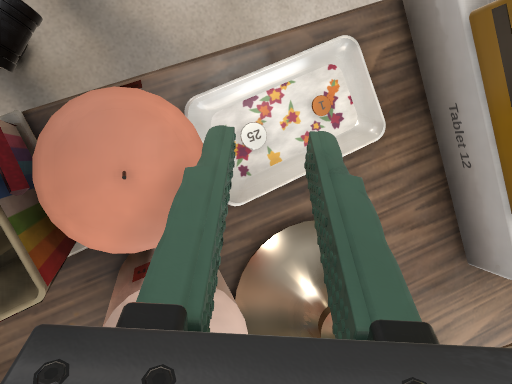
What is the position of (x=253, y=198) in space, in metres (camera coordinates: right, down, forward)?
(-0.002, 0.006, 0.342)

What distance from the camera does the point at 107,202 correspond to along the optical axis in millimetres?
206

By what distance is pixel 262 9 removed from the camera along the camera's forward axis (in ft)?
3.622

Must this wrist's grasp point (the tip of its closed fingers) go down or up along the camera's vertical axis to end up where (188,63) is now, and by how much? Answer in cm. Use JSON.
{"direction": "up", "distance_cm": 9.0}

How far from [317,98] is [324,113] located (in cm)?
1.5

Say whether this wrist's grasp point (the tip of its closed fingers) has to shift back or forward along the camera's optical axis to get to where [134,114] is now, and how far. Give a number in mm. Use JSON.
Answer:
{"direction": "forward", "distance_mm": 37}

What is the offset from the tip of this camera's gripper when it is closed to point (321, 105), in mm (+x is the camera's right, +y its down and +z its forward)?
(54, -60, 191)

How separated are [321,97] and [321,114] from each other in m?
0.015

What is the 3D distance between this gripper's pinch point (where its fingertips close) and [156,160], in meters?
0.073

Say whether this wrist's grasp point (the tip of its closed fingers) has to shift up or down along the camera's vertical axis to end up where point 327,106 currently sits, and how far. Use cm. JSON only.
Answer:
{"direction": "up", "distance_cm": 5.9}

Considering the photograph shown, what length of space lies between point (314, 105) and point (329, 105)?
1.5 centimetres

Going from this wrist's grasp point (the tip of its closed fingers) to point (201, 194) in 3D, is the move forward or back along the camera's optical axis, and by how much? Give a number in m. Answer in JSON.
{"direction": "back", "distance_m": 0.052}

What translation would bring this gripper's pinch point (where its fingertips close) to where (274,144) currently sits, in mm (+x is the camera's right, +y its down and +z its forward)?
(10, -24, 187)

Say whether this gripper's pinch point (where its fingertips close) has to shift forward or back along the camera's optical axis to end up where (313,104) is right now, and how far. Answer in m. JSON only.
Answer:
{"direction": "forward", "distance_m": 0.189}

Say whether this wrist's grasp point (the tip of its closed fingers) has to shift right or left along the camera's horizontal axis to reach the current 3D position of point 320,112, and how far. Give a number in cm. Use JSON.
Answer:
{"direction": "right", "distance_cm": 5.3}

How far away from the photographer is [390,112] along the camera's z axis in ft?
1.257

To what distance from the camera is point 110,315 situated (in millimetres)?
222

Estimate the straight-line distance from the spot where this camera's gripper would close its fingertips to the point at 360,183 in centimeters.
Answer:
5.2

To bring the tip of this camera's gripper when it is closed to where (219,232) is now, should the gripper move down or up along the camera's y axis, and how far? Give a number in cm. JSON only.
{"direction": "down", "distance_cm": 3.1}

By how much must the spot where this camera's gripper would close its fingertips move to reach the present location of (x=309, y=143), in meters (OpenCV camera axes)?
(0.016, 0.000, -0.007)
